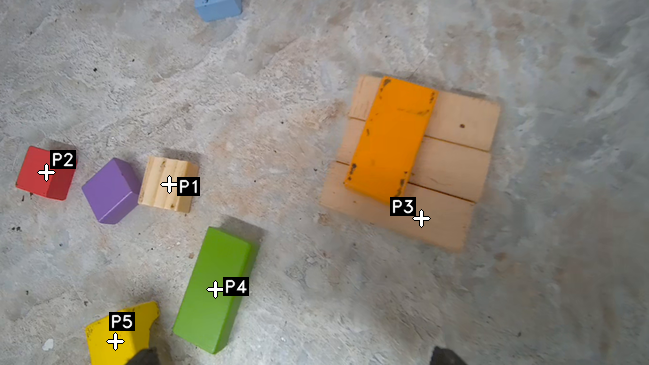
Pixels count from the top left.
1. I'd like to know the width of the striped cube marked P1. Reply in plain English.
3.2cm or so.
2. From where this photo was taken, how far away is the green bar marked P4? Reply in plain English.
That's 18.1cm.
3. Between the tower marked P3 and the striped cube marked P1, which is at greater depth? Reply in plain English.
That's the striped cube.
